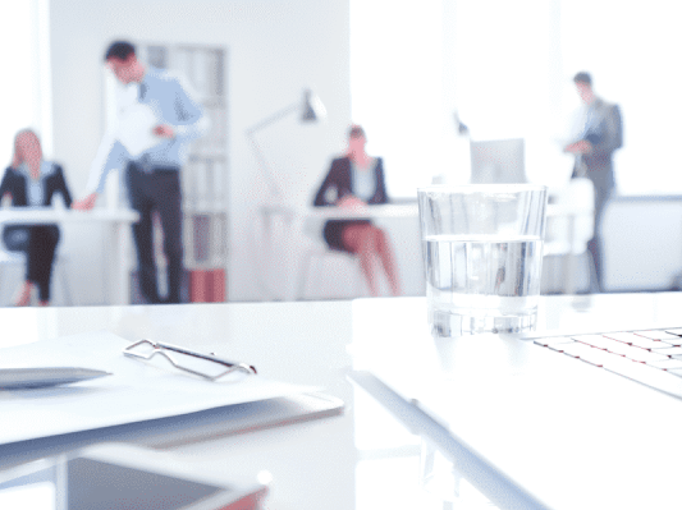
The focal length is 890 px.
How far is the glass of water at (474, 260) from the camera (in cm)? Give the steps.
Opposite edges: (479, 184), (479, 334)
Actual size ≈ 9.9 cm
Size in pixels = 334 − 184 = 150 px
Depth = focal length × actual size / size in pixels = 890 × 9.9 / 150 = 58.7 cm
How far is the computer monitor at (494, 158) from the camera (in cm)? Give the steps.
Opposite edges: (470, 160), (524, 160)
Actual size ≈ 28.6 cm
Size in pixels = 524 − 470 = 54 px
Depth = focal length × actual size / size in pixels = 890 × 28.6 / 54 = 471.4 cm
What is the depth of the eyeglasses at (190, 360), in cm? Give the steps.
Opposite edges: (130, 343), (252, 375)
Actual size ≈ 6.1 cm
Size in pixels = √((252 − 130)² + (375 − 343)²) = 126 px
Depth = focal length × actual size / size in pixels = 890 × 6.1 / 126 = 43.1 cm
